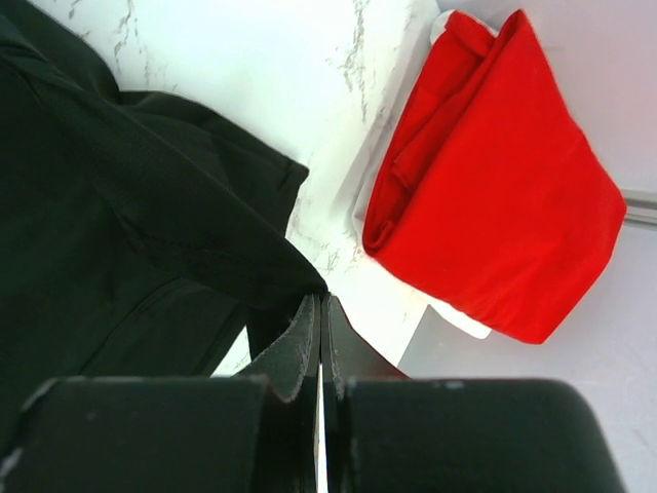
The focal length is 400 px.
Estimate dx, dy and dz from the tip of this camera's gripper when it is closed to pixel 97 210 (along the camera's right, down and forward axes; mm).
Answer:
(-124, -41, 70)

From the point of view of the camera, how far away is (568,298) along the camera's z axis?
1.286ft

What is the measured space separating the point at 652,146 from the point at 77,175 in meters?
0.464

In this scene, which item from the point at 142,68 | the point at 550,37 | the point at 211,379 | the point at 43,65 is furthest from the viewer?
the point at 550,37

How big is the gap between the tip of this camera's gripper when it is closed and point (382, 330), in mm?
279

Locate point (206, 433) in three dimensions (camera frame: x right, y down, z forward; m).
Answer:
(-0.009, 0.015, 0.031)

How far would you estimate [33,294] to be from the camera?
0.678ft

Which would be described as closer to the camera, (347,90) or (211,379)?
(211,379)

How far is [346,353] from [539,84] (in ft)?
1.047

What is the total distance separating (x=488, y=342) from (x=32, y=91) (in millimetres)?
477

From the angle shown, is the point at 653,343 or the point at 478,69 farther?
the point at 653,343

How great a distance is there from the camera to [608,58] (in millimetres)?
312

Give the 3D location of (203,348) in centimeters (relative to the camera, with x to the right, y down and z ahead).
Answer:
(-8.3, 6.8, 27.1)

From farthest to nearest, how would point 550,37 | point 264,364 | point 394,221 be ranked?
point 550,37 > point 394,221 > point 264,364

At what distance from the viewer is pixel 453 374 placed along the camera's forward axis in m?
0.483

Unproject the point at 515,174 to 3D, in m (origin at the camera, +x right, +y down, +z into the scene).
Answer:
(0.156, -0.061, 0.329)

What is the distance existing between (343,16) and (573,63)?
0.200 metres

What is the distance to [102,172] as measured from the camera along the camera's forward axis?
20.7 cm

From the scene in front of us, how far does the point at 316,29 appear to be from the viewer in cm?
27.1

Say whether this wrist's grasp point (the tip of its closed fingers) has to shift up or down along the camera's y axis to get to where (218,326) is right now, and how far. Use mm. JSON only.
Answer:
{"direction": "down", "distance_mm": 33}

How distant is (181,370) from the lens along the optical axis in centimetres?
26.6

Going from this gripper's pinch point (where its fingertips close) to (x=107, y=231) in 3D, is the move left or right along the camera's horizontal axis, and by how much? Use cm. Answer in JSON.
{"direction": "left", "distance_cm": 12.1}

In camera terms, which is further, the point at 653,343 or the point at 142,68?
the point at 653,343

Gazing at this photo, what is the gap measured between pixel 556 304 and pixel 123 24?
417 millimetres

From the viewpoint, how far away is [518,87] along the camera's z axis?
0.305 metres

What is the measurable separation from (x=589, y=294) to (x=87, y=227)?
47.9 centimetres

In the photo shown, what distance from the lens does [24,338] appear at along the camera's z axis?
0.208 meters
